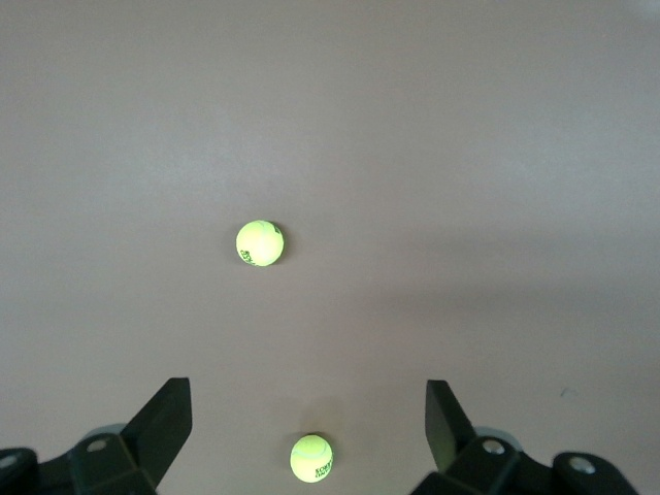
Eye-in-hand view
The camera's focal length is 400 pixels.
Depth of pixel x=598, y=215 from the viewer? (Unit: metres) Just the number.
0.607
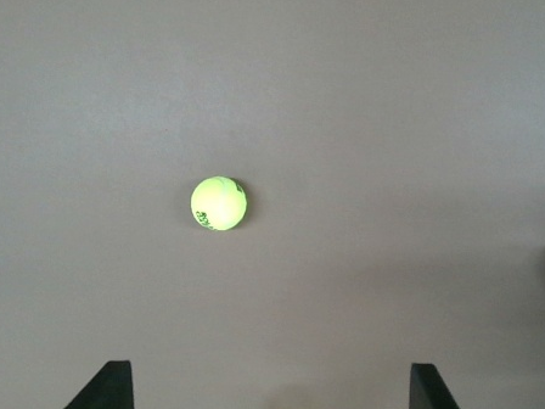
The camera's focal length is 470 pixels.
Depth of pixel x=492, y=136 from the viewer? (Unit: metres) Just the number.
0.593
